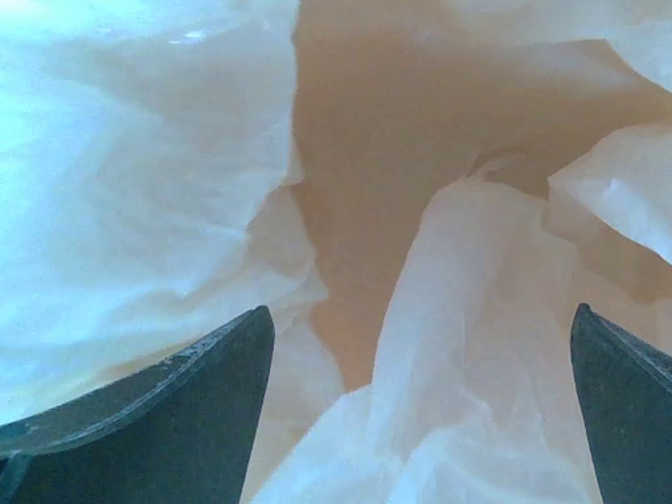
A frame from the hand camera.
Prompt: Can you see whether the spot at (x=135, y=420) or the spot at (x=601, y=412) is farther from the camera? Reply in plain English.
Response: The more distant is the spot at (x=601, y=412).

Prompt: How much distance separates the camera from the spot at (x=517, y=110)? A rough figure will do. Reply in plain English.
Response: The spot at (x=517, y=110) sits about 32 centimetres away.

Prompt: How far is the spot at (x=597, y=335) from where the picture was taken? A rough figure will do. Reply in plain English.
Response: 12 centimetres.

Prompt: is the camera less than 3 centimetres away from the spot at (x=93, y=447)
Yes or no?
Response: No

